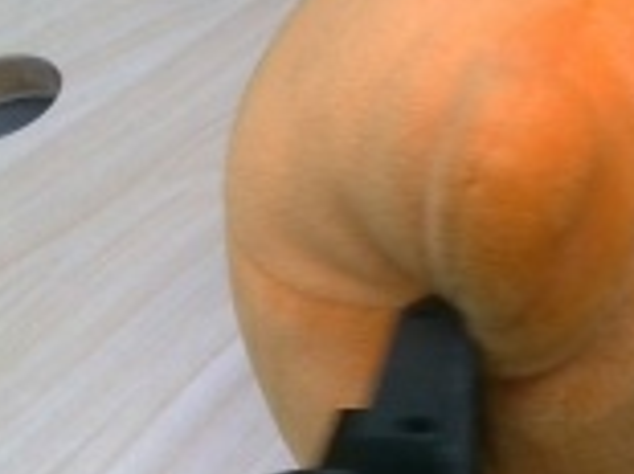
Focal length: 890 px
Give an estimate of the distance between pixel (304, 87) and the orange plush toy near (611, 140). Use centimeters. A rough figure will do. That's roughly 4 cm.
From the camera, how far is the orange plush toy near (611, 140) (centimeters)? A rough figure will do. 8 cm or so.
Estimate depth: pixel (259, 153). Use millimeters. Looks like 110 mm.
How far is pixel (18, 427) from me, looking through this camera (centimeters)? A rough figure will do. Looks like 23 cm.
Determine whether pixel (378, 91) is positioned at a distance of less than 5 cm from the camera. No.
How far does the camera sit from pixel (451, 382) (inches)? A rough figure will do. It's 3 in away.
